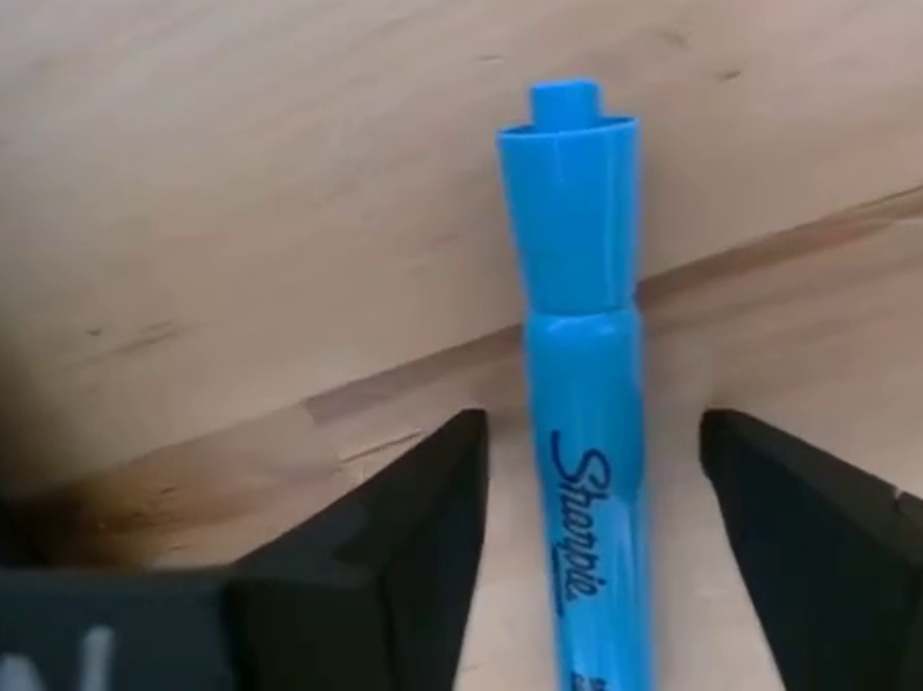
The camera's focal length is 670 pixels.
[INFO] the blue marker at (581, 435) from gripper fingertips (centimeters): 2.0
